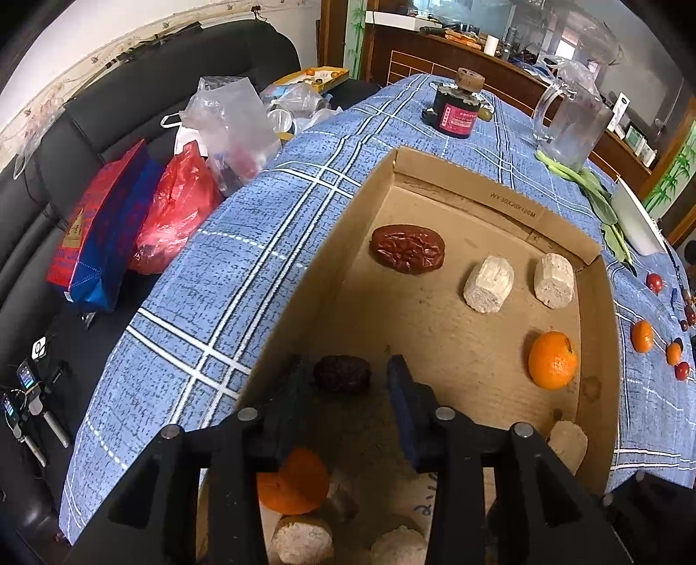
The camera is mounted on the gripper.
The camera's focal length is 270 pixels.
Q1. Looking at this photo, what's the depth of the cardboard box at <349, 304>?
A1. approximately 0.150 metres

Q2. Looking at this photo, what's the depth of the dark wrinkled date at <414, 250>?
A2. approximately 0.145 metres

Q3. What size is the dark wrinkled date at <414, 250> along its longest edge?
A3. approximately 0.043 metres

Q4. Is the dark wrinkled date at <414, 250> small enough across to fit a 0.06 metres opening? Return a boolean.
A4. true

